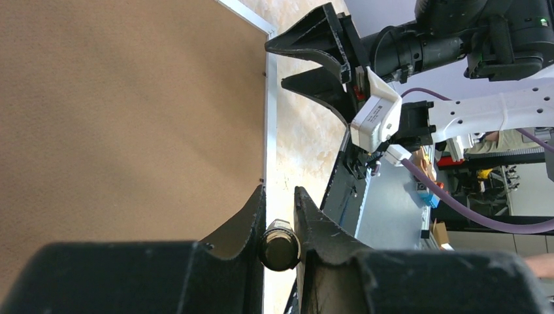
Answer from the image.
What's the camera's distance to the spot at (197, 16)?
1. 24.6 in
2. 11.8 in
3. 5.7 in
2. 11.8 in
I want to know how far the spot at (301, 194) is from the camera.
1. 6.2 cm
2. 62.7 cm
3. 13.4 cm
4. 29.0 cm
3. 13.4 cm
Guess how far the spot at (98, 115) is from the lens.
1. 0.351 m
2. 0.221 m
2. 0.221 m
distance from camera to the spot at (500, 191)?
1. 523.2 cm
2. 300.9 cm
1. 523.2 cm
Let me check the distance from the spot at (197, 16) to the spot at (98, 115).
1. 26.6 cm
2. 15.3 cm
2. 15.3 cm
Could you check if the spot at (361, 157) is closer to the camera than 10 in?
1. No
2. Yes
1. No
